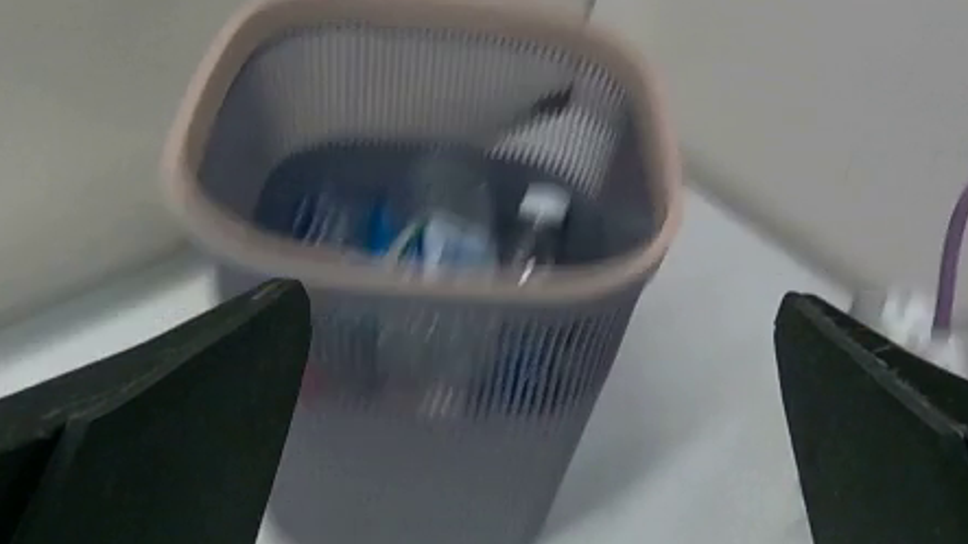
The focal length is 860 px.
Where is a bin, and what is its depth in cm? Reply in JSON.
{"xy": [420, 400], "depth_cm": 39.4}
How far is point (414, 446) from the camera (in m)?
0.42
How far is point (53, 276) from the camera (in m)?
0.67
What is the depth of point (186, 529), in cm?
10.6
